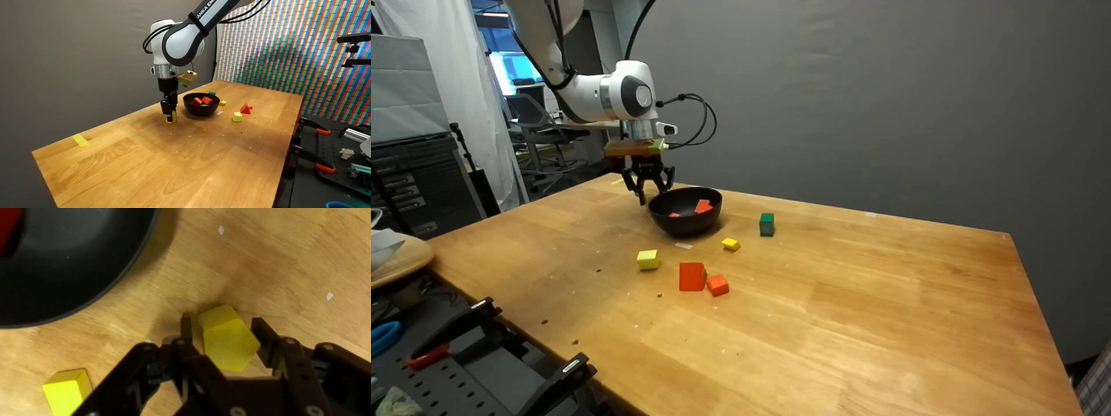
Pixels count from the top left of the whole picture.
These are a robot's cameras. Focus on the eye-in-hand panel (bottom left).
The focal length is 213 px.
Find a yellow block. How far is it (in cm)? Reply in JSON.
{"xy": [229, 343], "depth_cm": 14.3}
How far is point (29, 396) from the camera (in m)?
0.194
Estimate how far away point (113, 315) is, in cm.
17.4
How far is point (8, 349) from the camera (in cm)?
18.1
